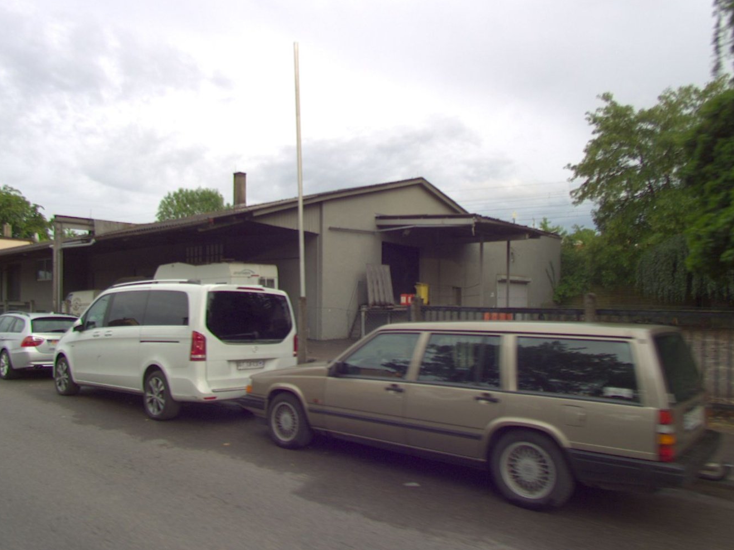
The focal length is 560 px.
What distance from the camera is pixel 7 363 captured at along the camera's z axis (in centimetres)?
1157

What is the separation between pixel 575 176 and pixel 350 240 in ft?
72.1

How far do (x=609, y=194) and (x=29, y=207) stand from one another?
6071cm

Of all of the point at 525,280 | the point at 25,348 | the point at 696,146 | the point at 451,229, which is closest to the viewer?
the point at 696,146

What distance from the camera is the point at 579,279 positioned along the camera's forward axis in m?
37.4

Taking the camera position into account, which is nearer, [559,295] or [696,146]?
[696,146]

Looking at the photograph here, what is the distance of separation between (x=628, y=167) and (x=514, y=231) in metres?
15.5

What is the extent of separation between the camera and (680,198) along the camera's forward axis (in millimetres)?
31401

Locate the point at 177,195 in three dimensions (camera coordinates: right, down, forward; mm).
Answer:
(-17855, -7243, 51959)

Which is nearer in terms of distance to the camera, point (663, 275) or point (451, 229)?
point (451, 229)

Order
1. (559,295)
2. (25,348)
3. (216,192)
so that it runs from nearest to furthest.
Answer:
(25,348) → (559,295) → (216,192)

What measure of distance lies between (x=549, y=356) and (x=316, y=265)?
16.3m

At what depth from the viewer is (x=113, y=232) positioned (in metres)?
21.5

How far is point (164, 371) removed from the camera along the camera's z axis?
726 cm

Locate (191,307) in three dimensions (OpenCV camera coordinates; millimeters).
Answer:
(-2269, 410, 7120)

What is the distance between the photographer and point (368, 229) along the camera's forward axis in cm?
2230

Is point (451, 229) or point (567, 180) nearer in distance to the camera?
point (451, 229)

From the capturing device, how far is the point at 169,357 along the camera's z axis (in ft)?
23.7

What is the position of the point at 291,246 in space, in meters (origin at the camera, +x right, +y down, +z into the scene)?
(-2.90, -1.07, 21.29)

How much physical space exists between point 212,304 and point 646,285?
28.9m

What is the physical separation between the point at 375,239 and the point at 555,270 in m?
18.7

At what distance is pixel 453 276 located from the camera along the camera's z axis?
27181 mm

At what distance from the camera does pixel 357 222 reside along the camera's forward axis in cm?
2182
